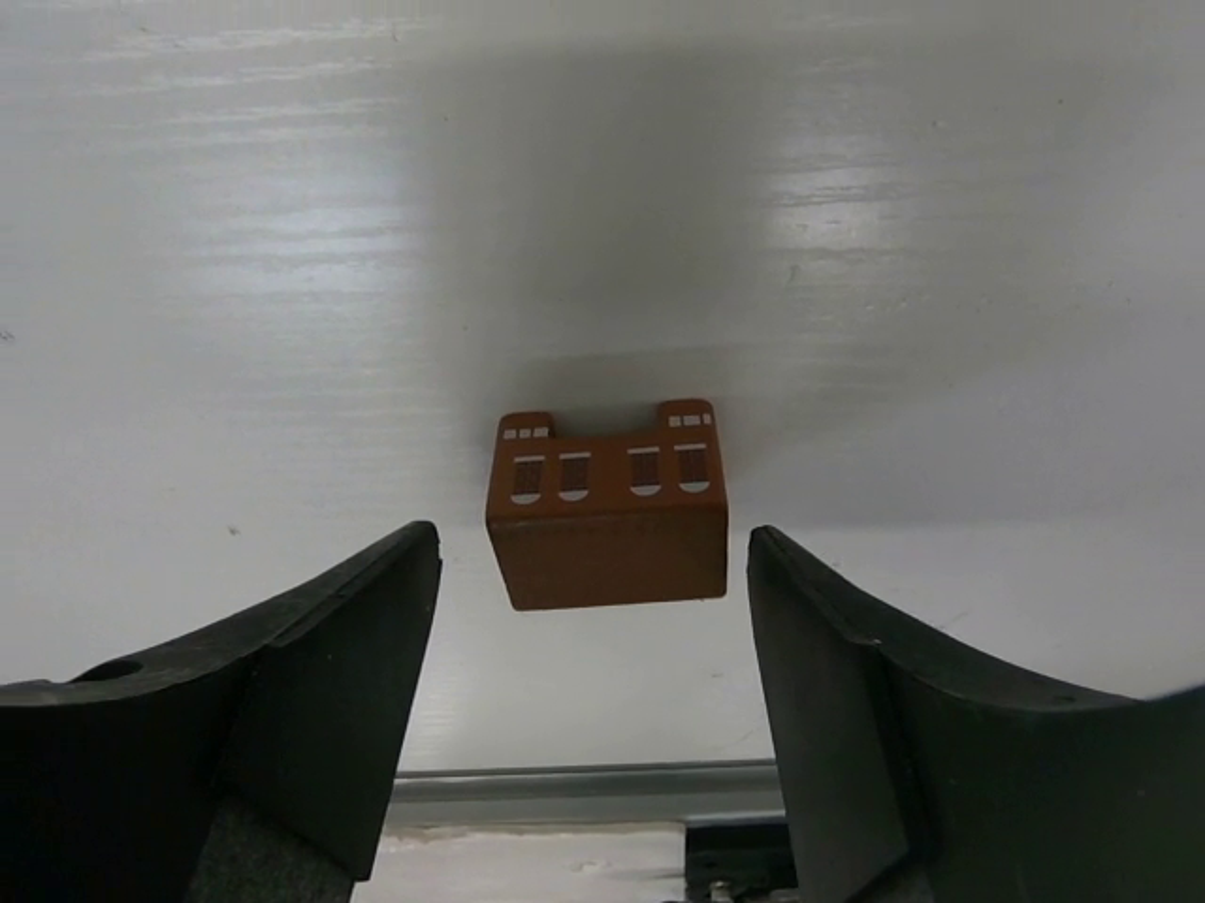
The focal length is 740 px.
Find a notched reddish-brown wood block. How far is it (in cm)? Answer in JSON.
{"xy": [595, 518], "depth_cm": 13.4}
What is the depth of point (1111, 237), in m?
0.13
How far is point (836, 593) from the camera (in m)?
0.10
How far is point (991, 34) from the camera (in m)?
0.11
